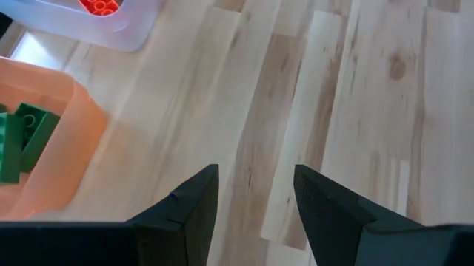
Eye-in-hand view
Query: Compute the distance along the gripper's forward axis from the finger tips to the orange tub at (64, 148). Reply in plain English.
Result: Close to 88mm.
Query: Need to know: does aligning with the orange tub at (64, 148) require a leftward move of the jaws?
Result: Yep.
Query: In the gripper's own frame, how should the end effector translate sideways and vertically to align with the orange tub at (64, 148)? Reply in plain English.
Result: Go 158mm left and 23mm down.
